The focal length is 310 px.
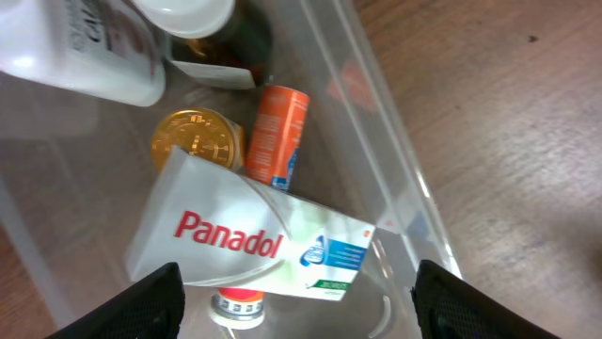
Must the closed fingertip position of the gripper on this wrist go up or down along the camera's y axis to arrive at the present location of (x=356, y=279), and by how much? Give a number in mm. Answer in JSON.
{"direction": "down", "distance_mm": 42}

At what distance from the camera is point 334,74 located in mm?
201

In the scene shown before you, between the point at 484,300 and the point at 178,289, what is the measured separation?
0.08 meters

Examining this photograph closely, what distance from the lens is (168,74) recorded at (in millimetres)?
195

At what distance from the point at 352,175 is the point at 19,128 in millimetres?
218

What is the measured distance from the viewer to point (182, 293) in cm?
9.5

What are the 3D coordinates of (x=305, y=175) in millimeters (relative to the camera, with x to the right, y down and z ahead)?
(2, 4, 204)

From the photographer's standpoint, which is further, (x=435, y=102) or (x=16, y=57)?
(x=435, y=102)

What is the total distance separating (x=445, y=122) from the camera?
20.6 cm

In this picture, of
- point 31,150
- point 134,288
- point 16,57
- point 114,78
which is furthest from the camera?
point 31,150

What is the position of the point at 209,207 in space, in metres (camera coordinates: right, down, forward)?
(-0.039, 0.016, 0.128)

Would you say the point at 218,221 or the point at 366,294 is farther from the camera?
the point at 366,294

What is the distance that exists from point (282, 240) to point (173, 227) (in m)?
0.05

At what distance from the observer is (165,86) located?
195mm

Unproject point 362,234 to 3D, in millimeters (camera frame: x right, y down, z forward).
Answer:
(35, 38, 177)

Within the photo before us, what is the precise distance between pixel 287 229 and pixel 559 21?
0.754 ft

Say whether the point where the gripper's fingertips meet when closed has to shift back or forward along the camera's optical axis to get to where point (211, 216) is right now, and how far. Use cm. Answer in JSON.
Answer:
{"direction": "forward", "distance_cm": 3.4}

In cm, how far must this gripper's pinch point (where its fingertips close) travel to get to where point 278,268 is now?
6.0

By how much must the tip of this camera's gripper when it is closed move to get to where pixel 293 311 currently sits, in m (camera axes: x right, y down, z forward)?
(-0.006, 0.063, 0.114)

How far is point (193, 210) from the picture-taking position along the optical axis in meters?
0.13

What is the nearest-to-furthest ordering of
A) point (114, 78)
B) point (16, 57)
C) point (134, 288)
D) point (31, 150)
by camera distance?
1. point (134, 288)
2. point (16, 57)
3. point (114, 78)
4. point (31, 150)

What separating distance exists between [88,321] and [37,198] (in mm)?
189

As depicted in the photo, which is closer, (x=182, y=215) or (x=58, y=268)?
(x=182, y=215)

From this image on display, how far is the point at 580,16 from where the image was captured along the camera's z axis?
20.5cm

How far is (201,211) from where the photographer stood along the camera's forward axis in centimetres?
12.7

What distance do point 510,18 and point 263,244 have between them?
21.7cm

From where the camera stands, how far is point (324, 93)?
0.20 m
